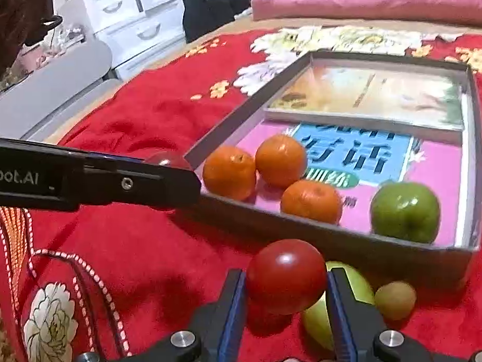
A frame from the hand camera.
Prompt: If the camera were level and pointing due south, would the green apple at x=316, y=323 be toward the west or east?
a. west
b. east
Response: a

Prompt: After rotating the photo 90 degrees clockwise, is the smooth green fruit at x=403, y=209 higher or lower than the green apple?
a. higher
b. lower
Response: b

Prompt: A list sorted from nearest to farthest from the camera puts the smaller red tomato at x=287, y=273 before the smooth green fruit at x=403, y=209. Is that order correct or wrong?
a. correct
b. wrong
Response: a

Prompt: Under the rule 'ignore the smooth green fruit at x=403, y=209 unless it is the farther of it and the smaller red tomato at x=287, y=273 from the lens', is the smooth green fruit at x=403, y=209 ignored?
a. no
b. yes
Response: a

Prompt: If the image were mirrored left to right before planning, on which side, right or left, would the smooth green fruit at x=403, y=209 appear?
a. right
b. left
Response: b

